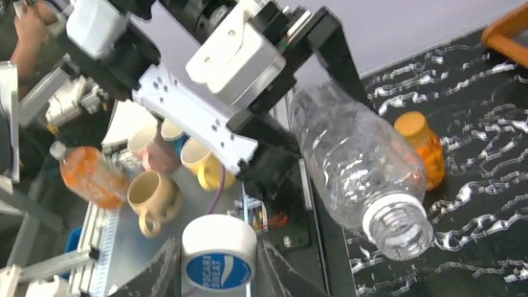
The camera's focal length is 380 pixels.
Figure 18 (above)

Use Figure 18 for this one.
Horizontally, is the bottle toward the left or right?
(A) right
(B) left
(A)
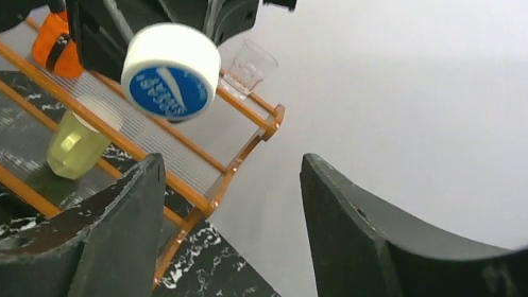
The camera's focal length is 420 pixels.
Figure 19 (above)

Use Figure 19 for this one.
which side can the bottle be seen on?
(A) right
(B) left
(B)
